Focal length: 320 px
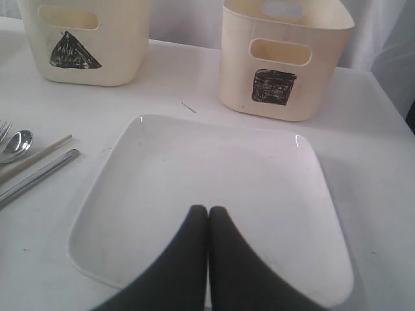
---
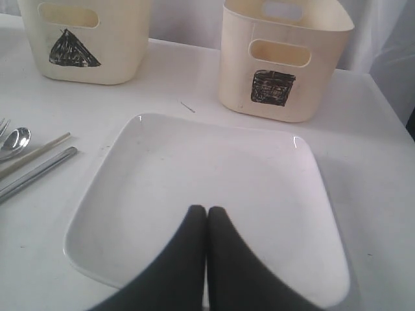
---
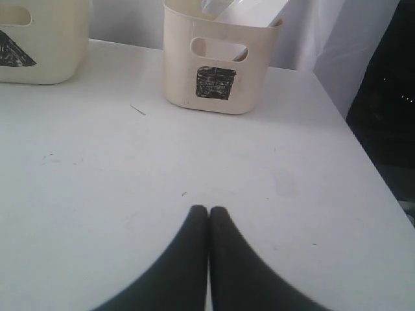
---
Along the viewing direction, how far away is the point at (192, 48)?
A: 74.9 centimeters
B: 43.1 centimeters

B

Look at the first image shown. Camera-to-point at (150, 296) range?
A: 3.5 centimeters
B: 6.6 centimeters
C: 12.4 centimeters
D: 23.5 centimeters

B

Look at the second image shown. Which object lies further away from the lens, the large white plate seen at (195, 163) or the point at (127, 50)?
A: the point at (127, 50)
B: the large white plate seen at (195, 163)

A

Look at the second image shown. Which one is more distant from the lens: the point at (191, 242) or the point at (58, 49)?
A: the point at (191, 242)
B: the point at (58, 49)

B

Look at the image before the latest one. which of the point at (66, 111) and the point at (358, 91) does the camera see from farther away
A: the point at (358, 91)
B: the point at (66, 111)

A

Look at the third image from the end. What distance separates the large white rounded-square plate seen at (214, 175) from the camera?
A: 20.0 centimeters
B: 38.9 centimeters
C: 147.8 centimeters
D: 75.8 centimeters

B

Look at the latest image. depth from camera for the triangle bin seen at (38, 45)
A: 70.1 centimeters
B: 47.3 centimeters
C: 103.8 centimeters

B

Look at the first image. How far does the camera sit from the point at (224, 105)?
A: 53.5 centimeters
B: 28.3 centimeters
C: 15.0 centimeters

A

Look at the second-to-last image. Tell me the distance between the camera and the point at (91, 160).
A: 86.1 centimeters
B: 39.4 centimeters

B

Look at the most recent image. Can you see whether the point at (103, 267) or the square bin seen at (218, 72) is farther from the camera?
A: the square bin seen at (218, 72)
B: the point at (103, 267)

A

